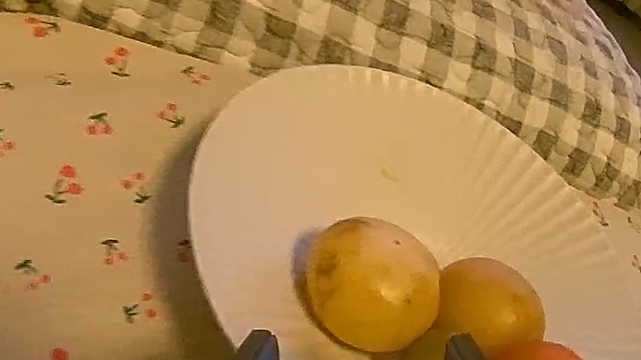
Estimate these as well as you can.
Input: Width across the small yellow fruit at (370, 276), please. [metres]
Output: Around 0.046 m, I'd say.
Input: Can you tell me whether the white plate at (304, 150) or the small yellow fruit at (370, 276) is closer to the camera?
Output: The small yellow fruit, by the look of it.
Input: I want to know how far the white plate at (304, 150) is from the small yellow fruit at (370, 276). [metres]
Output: Looks like 0.076 m.
